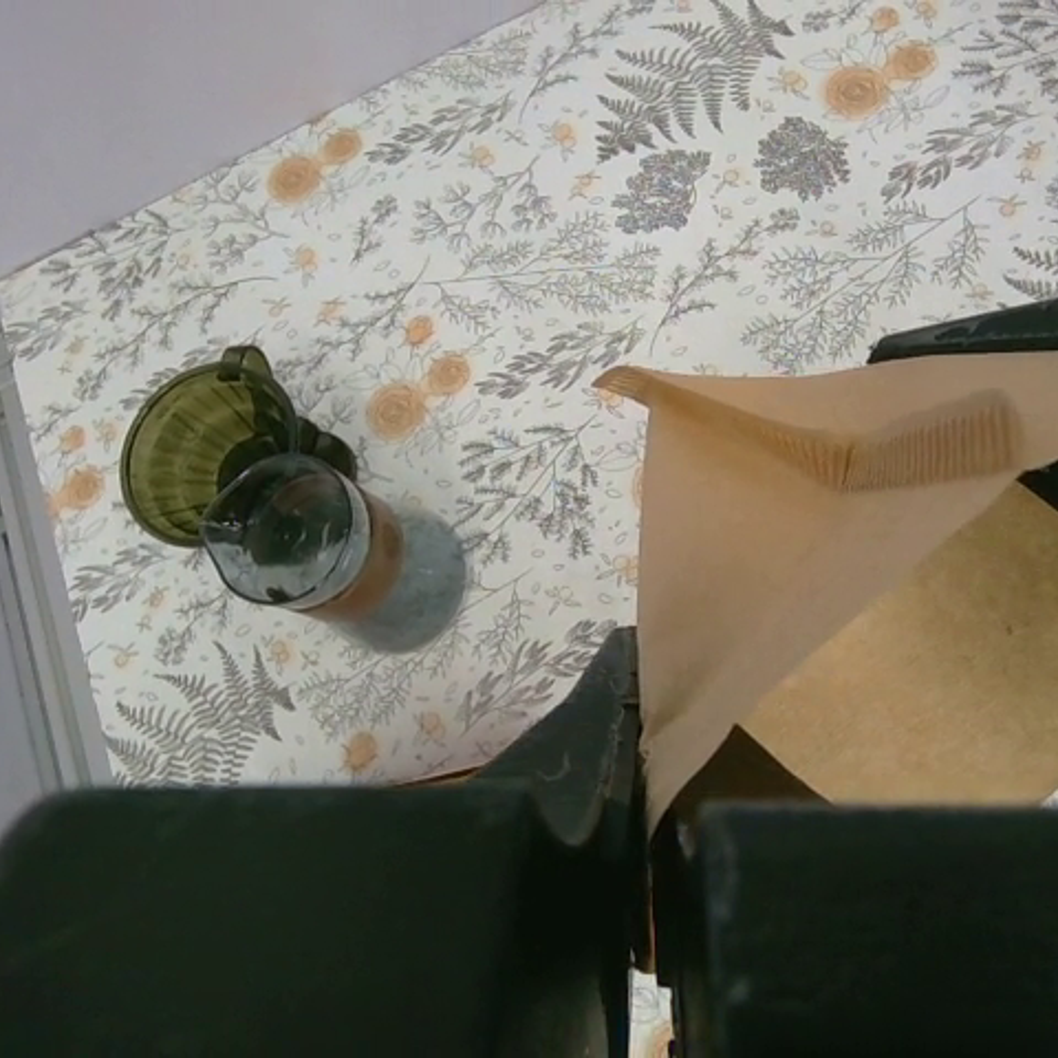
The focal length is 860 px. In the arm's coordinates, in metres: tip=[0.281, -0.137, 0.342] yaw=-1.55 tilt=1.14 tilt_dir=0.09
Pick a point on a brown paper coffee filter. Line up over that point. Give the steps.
Brown paper coffee filter: at (796, 494)
Where the gripper would land: (740, 735)
Offset right in the image ≈ 0.026 m
Offset up in the image ≈ 0.018 m
Image right, in the arm's axes = (cos(yaw), sin(yaw)) = (cos(-1.55), sin(-1.55)) = (0.021, -1.000)
Image up, in the arm's axes = (-sin(yaw), cos(yaw)) = (1.000, 0.021)
Move = offset right × image right + offset up × image up = 0.026 × (0.021, -1.000) + 0.018 × (1.000, 0.021) = (0.019, -0.026) m
New position = tip + move = (0.281, -0.137) + (0.019, -0.026) = (0.300, -0.163) m
Length of the move = √(0.019² + (-0.026)²) = 0.032 m
Lined up already (within 0.02 m)? 0.032 ≥ 0.02, so no
